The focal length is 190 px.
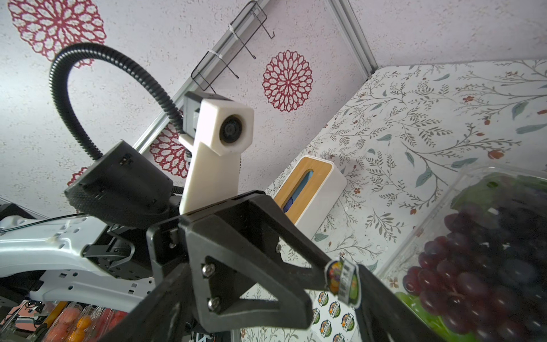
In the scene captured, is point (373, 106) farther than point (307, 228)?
Yes

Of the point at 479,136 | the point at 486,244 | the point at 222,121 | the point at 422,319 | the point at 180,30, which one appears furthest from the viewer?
the point at 180,30

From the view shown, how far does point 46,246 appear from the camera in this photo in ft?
0.72

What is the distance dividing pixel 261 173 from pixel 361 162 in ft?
1.22

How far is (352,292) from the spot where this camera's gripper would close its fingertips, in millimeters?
39

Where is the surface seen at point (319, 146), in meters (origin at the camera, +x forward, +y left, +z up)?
(0.593, -0.149, 0.061)

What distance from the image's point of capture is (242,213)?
13.9 centimetres

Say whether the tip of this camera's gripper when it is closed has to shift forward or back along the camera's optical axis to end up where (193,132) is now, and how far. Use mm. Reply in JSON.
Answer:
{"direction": "forward", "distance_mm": 36}

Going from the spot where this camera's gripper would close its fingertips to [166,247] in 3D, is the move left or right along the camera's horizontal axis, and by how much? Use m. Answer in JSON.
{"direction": "left", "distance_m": 0.065}

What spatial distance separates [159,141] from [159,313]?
0.60 metres

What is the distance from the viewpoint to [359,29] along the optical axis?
0.59m

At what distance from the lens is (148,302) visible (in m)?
0.07

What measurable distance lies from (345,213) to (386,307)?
348 mm

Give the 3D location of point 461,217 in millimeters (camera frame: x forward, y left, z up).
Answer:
(211, -211, -51)

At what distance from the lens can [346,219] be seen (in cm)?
38.5

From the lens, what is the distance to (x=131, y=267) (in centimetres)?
20.0

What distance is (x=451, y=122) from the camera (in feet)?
1.15

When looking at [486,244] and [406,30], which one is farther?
[406,30]

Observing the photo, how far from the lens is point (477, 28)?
366mm

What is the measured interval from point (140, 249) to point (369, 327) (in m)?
0.21

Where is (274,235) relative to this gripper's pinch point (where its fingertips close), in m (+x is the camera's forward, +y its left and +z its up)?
(0.055, -0.002, 0.001)

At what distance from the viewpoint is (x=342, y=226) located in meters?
0.38

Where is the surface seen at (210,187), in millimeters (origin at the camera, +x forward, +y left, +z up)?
(140, 45, -13)

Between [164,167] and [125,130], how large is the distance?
141mm

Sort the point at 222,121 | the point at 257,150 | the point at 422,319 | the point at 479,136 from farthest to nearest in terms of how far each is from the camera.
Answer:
the point at 257,150, the point at 479,136, the point at 422,319, the point at 222,121

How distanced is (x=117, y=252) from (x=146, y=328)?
7.19 inches
